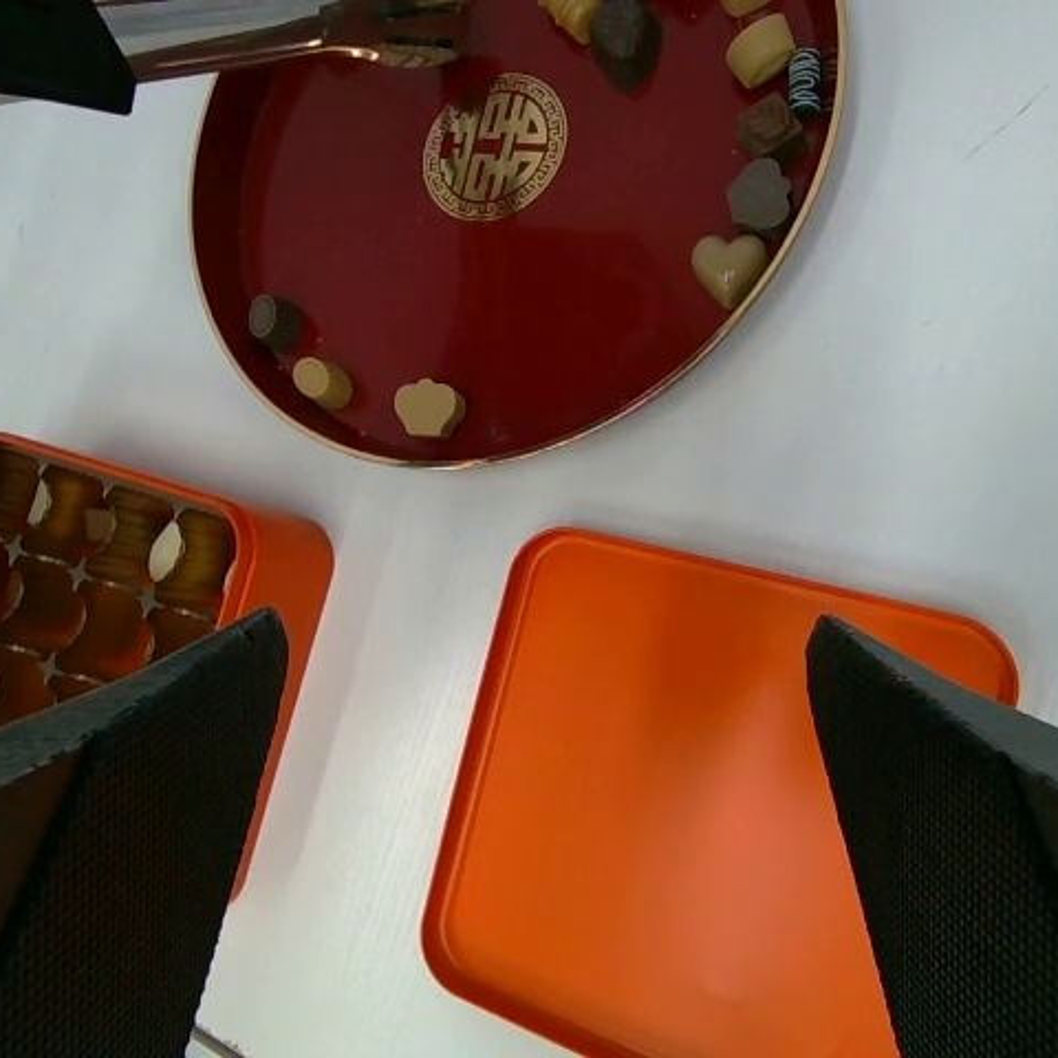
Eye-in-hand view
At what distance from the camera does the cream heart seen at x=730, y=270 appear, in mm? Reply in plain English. The estimated depth of the cream heart seen at x=730, y=270 from the camera is 325 mm.
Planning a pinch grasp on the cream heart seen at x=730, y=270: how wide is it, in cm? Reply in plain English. The width of the cream heart seen at x=730, y=270 is 3 cm.
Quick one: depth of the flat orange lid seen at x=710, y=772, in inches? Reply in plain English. The flat orange lid seen at x=710, y=772 is at a depth of 12 in.
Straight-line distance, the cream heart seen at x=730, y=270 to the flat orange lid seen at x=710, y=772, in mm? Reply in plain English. The distance separating the cream heart seen at x=730, y=270 and the flat orange lid seen at x=710, y=772 is roughly 187 mm.
